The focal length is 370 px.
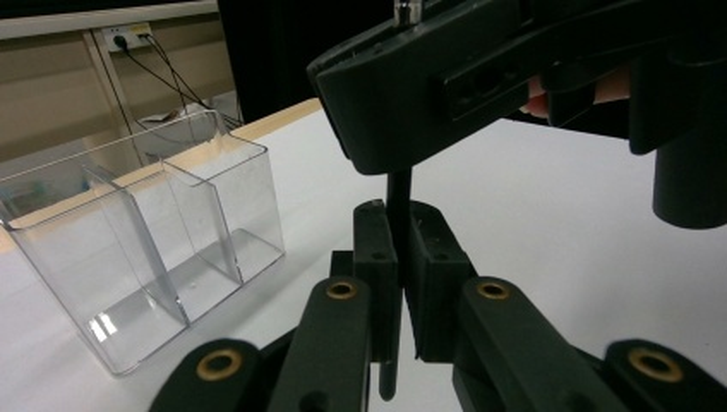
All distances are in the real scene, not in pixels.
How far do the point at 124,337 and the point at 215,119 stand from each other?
0.470ft

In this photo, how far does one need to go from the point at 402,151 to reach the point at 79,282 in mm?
170

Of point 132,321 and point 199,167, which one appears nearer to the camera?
point 132,321

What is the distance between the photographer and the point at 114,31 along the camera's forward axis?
1297 millimetres

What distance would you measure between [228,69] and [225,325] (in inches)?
68.24

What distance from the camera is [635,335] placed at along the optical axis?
0.695 feet

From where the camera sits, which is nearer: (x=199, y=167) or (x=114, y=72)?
(x=199, y=167)

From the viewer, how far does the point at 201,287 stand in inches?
8.80

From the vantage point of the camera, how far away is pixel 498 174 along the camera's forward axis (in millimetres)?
371

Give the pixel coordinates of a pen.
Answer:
[395,206]

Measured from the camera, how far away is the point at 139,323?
0.198m

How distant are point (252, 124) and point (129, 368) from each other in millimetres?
418

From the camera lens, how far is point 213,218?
213mm

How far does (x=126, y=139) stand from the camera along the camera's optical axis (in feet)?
0.714

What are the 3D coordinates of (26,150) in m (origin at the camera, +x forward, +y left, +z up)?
(1.252, 1.143, 0.190)

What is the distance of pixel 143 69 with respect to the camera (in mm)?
1429

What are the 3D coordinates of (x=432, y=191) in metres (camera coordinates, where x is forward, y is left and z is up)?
(0.348, -0.065, 0.014)

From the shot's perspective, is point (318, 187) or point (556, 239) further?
point (318, 187)
